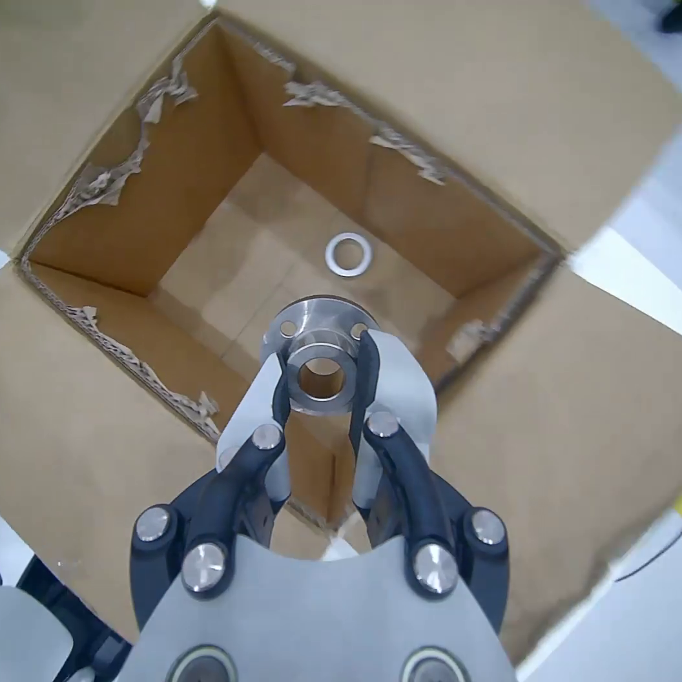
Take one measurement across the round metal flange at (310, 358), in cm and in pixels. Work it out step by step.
True span ≈ 4.9 cm
Edges: (293, 409), (333, 297)
Span in the image = √((333 - 293)² + (409 - 297)²) = 119 px
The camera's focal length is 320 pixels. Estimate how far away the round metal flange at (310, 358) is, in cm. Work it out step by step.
Distance from the camera = focal length · true span / span in the image = 320 · 4.9 / 119 = 13.2 cm
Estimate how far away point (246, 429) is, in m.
0.09
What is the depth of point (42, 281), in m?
0.21
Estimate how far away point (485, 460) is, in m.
0.19
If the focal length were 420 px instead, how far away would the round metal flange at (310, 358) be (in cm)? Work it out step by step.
Distance from the camera = focal length · true span / span in the image = 420 · 4.9 / 119 = 17.3 cm
